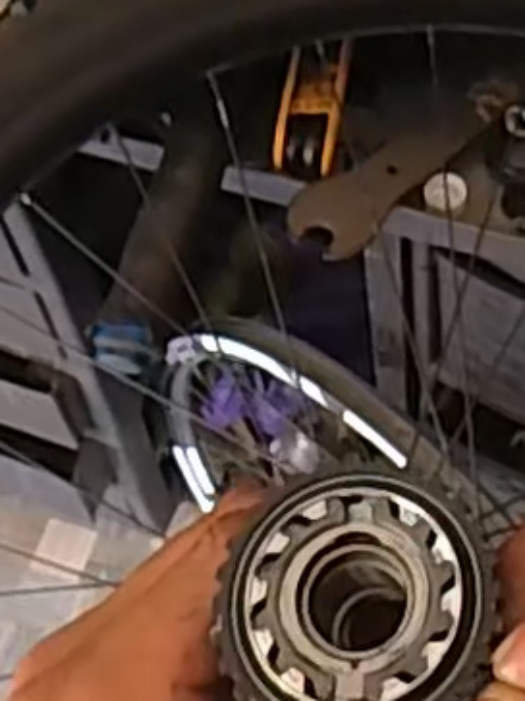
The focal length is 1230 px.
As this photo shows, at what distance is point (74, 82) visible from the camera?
24.32 inches

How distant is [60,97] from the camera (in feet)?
2.03

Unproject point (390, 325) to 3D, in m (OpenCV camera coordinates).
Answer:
(0.089, -0.018, 0.852)

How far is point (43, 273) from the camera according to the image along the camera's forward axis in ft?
3.25

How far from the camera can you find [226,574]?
0.22 m

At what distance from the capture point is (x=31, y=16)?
2.027 feet

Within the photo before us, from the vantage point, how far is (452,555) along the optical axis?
20.7 cm

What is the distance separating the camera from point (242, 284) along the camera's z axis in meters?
1.26

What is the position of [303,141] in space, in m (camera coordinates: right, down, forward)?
(0.023, -0.114, 0.672)

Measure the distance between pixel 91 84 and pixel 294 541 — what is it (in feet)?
1.47

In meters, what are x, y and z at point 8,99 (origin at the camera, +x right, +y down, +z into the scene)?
(-0.124, -0.123, 0.615)

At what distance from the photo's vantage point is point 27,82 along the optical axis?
0.61 meters

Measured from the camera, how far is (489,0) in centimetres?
60.3
